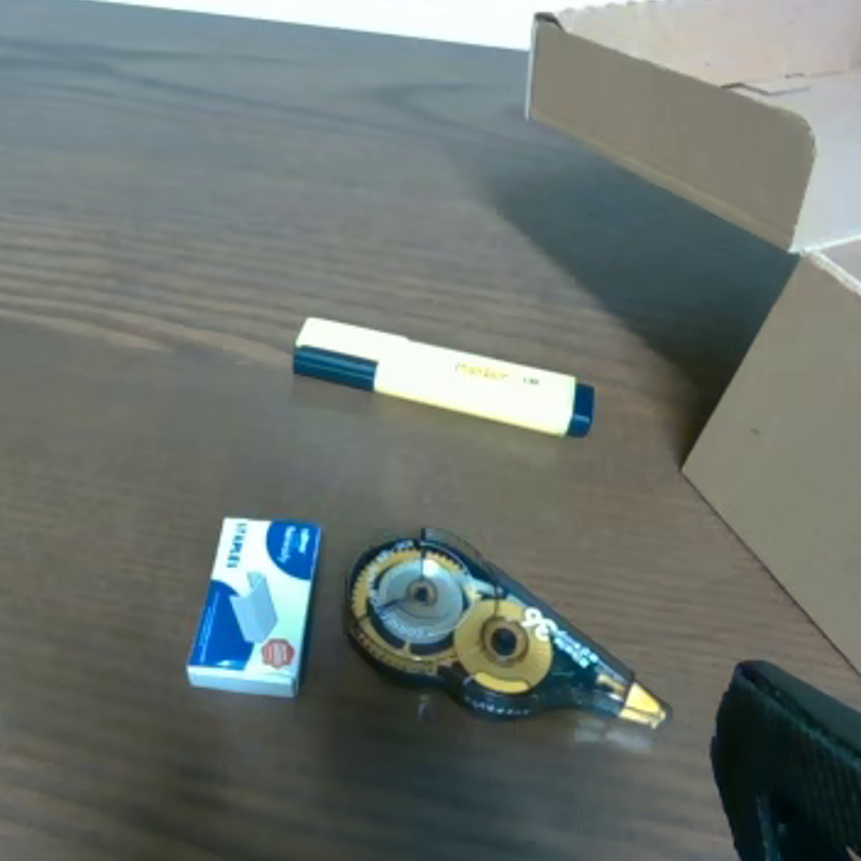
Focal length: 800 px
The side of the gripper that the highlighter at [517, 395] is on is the right.
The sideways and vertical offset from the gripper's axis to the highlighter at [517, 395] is 0.066 metres right and 0.051 metres down.
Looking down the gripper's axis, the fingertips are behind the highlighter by 0.205 metres.
